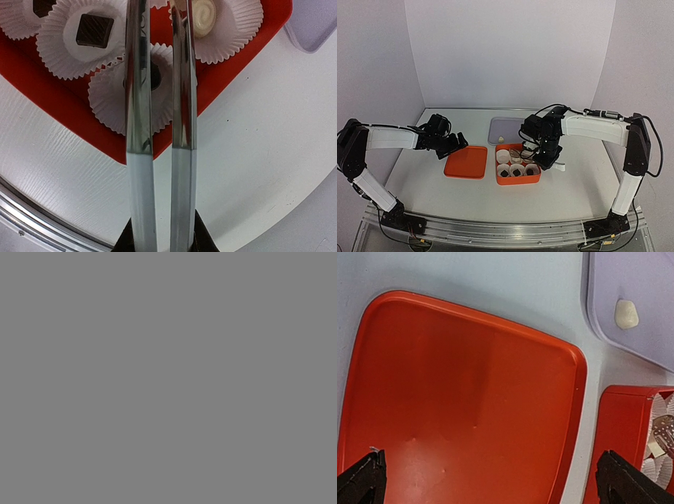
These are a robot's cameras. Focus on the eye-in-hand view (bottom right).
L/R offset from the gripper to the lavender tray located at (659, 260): Right 27.4 cm.
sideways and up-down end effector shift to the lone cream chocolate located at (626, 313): Right 14.7 cm; up 1.2 cm.
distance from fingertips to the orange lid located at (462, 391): 7.9 cm.
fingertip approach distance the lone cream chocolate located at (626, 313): 17.2 cm.
